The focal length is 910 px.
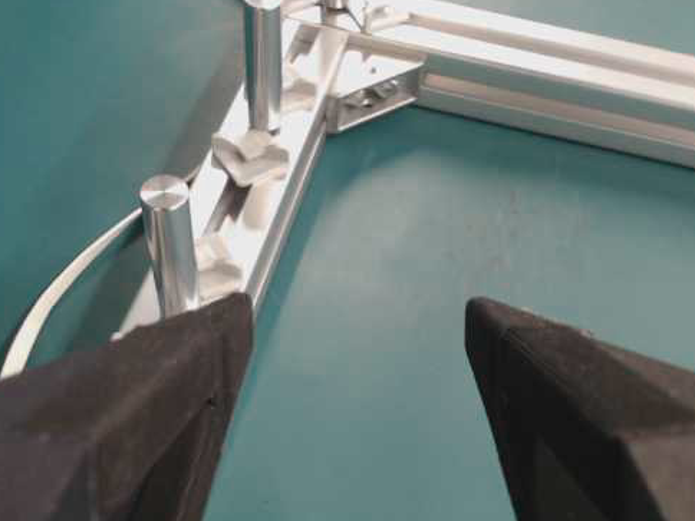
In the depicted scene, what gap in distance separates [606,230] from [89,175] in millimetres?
188

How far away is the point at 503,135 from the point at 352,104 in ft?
0.202

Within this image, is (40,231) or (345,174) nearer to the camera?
(40,231)

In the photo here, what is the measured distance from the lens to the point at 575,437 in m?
0.108

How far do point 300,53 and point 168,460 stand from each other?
0.237m

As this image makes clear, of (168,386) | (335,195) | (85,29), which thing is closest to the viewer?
(168,386)

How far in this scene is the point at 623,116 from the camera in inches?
13.79

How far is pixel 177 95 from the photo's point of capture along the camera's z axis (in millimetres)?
358

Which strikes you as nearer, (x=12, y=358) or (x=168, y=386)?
(x=168, y=386)

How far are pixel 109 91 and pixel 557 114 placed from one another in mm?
174

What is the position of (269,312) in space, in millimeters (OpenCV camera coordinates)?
(-26, 17, 300)

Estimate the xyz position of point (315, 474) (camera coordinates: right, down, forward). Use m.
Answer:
(-0.009, 0.063, 0.267)

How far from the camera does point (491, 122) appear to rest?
0.363m

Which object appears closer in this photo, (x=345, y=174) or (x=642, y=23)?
(x=345, y=174)

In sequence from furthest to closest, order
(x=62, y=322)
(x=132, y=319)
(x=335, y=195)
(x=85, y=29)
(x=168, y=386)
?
(x=85, y=29) > (x=335, y=195) > (x=62, y=322) > (x=132, y=319) > (x=168, y=386)

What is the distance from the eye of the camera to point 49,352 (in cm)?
28.3

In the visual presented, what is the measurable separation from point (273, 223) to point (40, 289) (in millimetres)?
80

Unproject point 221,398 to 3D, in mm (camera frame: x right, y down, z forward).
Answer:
(-20, 22, 144)

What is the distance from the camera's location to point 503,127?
0.362 metres

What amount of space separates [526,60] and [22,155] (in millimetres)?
189

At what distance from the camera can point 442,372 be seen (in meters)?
0.291

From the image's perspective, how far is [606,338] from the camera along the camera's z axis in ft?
1.000

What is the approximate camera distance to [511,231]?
0.329m
